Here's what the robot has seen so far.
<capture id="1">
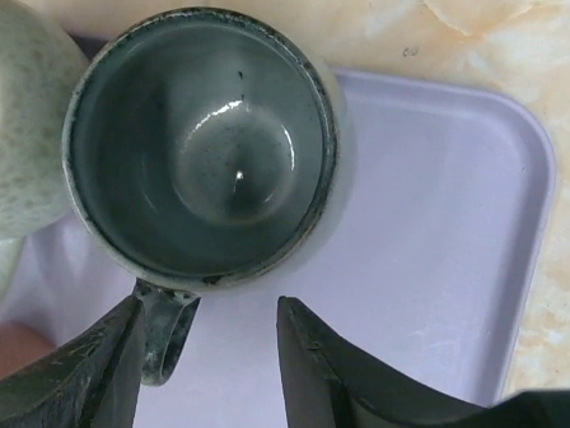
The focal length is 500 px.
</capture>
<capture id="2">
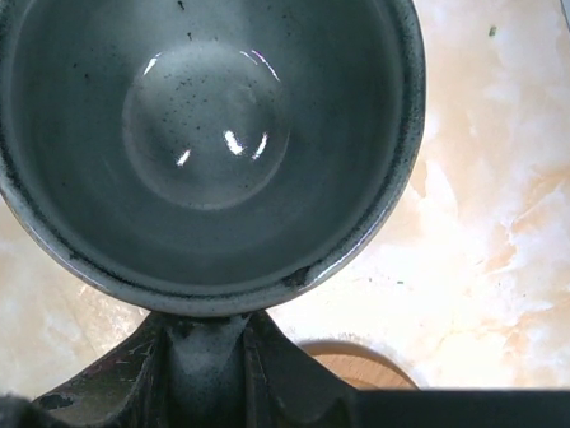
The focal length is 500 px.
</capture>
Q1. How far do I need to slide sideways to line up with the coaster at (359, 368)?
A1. Probably 5.4cm right.

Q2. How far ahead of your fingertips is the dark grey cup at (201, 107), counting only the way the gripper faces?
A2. Something like 3.3cm.

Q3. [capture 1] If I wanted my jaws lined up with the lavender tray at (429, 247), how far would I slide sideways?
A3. Close to 9.2cm right.

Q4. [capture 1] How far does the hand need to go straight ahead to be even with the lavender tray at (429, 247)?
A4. 5.4cm ahead.

